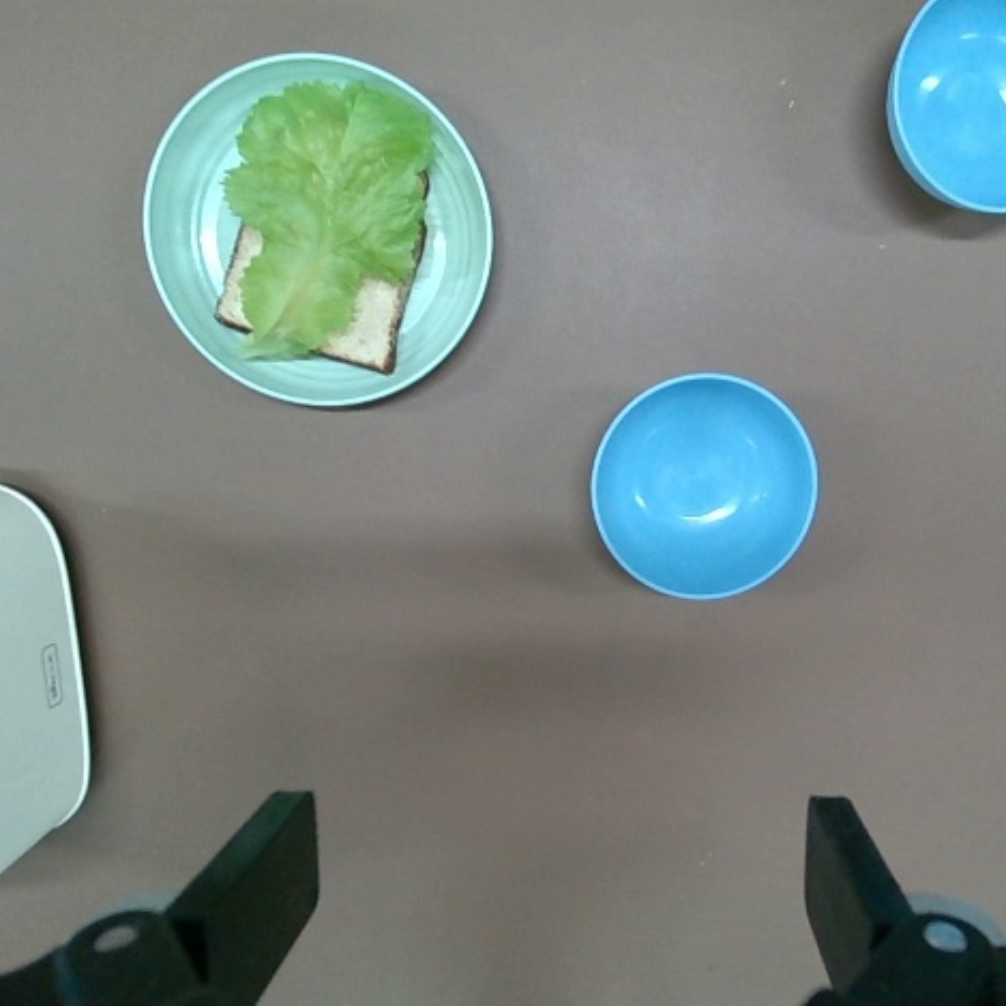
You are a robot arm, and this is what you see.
(1) For a 100 mm opening, is the duller blue bowl at [702, 483] narrow enough?
A. Yes B. No
Solution: B
